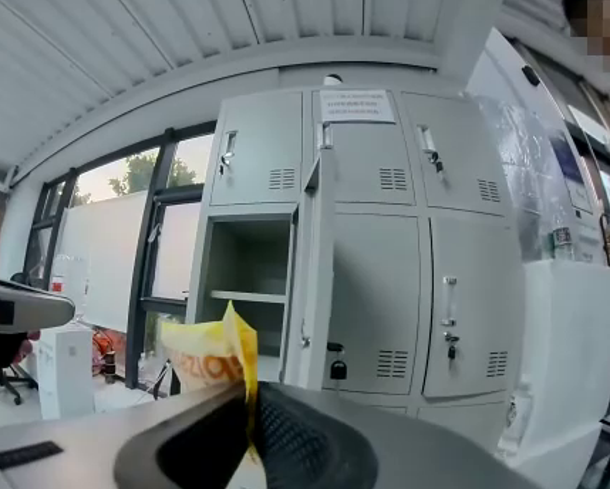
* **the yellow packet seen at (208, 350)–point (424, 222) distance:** 56 cm
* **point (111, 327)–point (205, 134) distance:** 185 cm
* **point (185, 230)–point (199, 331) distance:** 148 cm
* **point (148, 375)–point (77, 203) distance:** 217 cm
